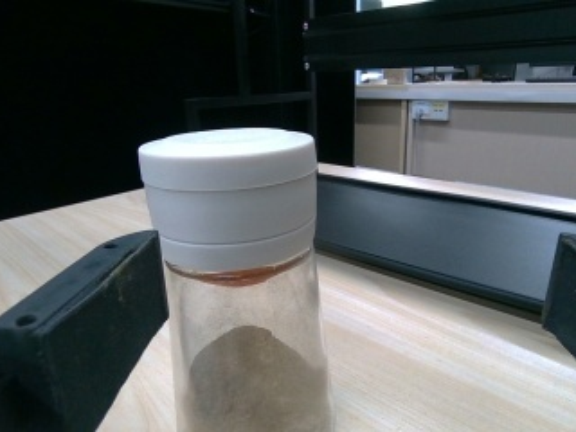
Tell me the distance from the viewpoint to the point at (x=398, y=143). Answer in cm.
180.3 cm.
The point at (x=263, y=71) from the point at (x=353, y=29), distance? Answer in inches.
Estimated: 46.4 in.
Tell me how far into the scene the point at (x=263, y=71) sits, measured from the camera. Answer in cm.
Its depth is about 158.8 cm.
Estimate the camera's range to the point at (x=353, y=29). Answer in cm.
Close to 47.7 cm.
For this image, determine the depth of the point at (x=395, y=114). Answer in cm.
Roughly 177.3 cm.
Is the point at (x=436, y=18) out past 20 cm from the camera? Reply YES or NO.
YES
